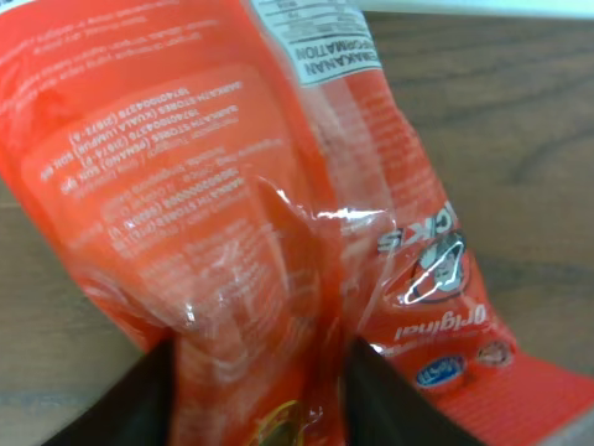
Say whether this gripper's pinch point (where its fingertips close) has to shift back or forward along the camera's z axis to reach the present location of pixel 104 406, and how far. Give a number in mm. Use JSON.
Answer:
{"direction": "back", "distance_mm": 32}

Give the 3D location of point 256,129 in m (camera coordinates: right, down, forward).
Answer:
(-0.008, -0.018, 0.077)

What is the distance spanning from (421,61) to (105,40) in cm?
10.7

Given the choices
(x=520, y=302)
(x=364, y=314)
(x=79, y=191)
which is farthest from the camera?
(x=520, y=302)

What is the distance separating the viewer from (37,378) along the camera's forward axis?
0.093 meters

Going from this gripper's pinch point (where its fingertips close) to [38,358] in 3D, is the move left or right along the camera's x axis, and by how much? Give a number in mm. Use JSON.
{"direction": "left", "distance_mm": 55}

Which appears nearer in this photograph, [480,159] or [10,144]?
[10,144]

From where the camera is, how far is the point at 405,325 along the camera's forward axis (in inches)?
3.57

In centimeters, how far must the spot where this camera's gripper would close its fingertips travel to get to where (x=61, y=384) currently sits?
4.9

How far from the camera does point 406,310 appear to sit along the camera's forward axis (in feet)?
0.297

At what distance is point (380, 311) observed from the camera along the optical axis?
0.290 feet

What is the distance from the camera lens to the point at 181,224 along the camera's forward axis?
0.069 meters

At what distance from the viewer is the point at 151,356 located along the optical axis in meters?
0.080

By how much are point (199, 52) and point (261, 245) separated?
0.039m

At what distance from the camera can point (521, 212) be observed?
0.451 feet

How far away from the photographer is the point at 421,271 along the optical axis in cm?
9.2

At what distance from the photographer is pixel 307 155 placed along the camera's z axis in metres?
0.081

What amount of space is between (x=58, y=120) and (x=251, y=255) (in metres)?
0.042

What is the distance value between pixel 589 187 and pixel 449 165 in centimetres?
5.2

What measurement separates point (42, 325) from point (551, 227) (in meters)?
0.155

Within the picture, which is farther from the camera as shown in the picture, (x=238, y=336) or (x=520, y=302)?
(x=520, y=302)

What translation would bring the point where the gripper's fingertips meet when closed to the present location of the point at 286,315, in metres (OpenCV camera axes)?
(0.008, -0.016, -0.015)

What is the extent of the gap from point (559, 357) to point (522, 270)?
1.08 inches

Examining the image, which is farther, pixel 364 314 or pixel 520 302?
pixel 520 302

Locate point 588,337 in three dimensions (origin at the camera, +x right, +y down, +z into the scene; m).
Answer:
(0.089, 0.035, 0.133)

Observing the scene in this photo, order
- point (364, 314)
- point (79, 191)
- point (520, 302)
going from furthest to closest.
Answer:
point (520, 302) → point (364, 314) → point (79, 191)

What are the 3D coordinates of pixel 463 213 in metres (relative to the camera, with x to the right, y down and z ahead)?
(0.052, -0.003, 0.132)
